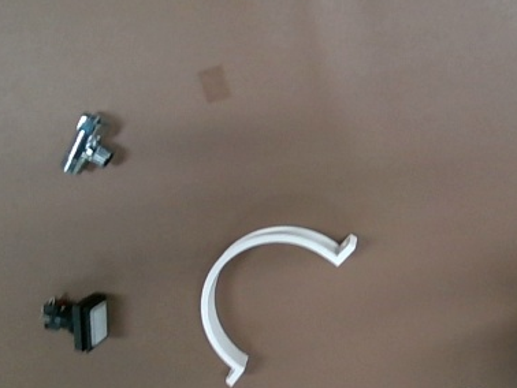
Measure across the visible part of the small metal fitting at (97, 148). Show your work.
Physical size ≈ 3.7 cm
Edge pixels: (73, 141), (113, 154)
Size in pixels = √((113 - 73)² + (154 - 141)²) = 42 px
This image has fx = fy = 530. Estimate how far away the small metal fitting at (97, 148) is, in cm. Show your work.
Distance from the camera = focal length × physical size / size in pixels = 530 × 3.7 / 42 = 46.7 cm
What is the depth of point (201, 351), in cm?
54.8
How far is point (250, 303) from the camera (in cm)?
53.1
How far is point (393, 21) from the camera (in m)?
0.458
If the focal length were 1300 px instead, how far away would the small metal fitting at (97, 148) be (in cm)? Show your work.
Distance from the camera = focal length × physical size / size in pixels = 1300 × 3.7 / 42 = 114.5 cm
